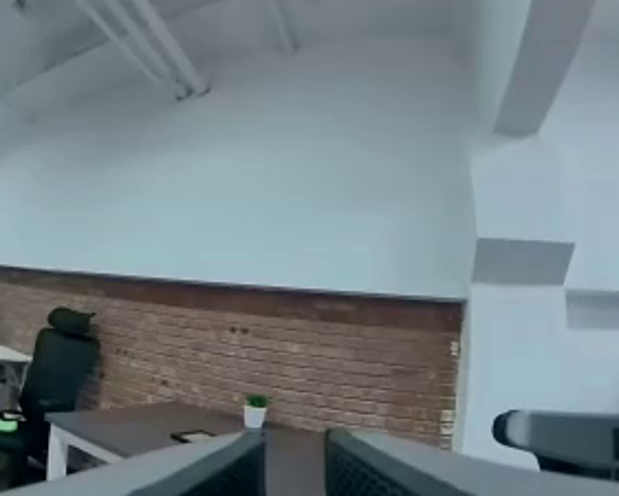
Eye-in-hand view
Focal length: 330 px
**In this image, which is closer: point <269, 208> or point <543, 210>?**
point <543, 210>

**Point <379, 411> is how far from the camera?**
1.41 m

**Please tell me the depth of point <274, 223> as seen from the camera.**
1.71 m

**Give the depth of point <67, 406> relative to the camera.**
1.41 m

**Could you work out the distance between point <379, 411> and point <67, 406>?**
1.63 m

